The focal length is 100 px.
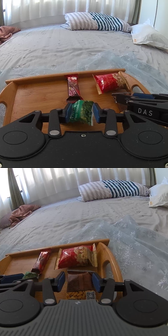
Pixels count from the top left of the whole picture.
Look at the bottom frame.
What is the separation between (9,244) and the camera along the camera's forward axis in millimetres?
415

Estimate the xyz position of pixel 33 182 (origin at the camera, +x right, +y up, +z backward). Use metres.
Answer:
(-0.795, 1.137, -1.097)

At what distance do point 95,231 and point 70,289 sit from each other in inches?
7.70

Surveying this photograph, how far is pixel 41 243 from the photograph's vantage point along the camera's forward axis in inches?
13.70

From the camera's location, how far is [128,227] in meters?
0.28

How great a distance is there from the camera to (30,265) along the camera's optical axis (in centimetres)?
24.0

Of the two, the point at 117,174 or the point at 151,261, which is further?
the point at 117,174

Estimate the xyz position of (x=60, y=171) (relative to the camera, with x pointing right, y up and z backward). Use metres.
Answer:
(-0.330, 1.217, -1.034)

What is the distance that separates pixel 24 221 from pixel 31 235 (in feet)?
1.83

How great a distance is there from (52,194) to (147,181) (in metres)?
1.61

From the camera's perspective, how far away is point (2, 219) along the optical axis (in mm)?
895

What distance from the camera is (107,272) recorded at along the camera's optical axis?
0.18 m

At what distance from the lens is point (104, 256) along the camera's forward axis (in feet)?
0.65

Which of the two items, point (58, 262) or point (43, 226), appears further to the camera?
point (43, 226)

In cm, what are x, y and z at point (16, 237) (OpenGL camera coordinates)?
(-41.0, 8.8, -47.7)

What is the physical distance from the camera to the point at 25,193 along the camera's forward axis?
1.19m

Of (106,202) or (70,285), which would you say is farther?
(106,202)

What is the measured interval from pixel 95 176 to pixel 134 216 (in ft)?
3.79

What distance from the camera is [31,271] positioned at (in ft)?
0.68

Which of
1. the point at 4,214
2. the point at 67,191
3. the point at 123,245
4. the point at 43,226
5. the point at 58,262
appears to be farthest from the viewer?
the point at 67,191

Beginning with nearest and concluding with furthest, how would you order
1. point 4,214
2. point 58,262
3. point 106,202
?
point 58,262 → point 106,202 → point 4,214

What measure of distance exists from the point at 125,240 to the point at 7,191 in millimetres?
1764

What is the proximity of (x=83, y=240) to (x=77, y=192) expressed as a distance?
1318 millimetres
